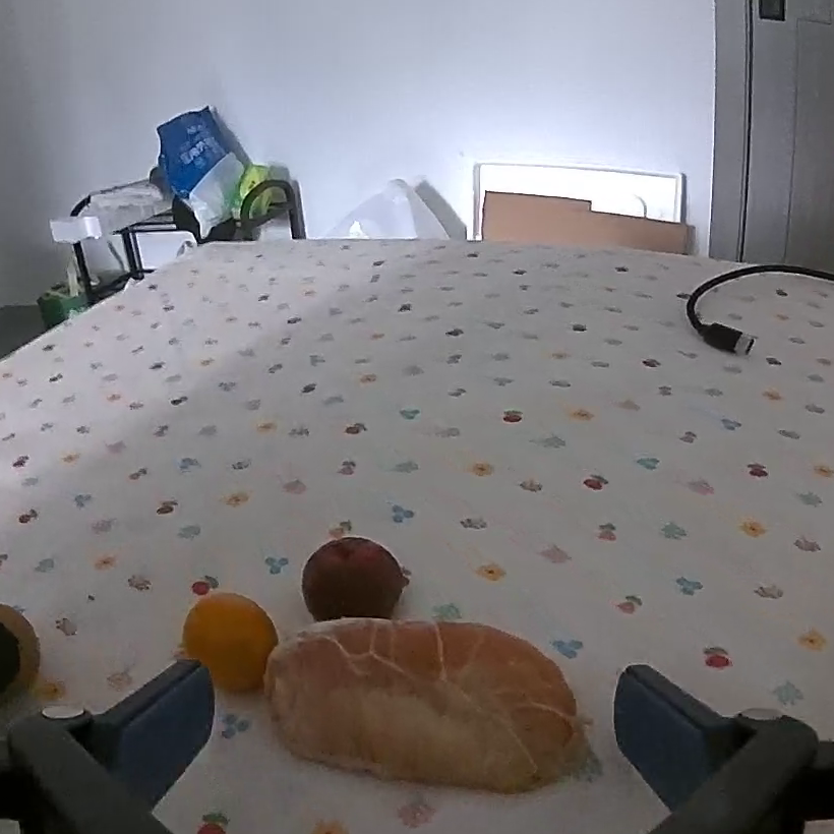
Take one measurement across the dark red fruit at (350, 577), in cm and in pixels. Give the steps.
Real size ≈ 2.8 cm
Edge pixels: (302, 580), (408, 575)
Size in pixels = √((408 − 302)² + (580 − 575)²) = 106 px
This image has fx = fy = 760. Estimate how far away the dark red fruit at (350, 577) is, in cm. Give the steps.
Distance = focal length × real size / size in pixels = 760 × 2.8 / 106 = 20.1 cm
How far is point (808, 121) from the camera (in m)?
1.237
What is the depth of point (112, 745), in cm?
9.3
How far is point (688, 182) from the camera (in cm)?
143.7
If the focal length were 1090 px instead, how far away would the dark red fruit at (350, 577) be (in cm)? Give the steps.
Distance = focal length × real size / size in pixels = 1090 × 2.8 / 106 = 28.8 cm
